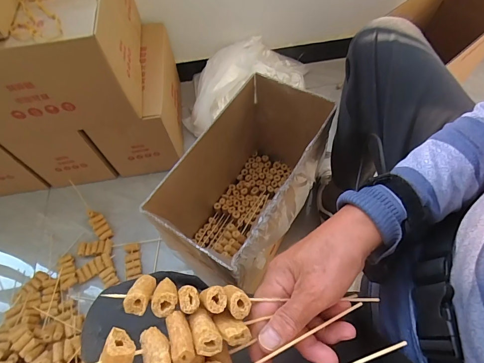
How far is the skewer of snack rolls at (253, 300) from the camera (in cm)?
26.1
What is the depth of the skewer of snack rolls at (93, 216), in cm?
88.7
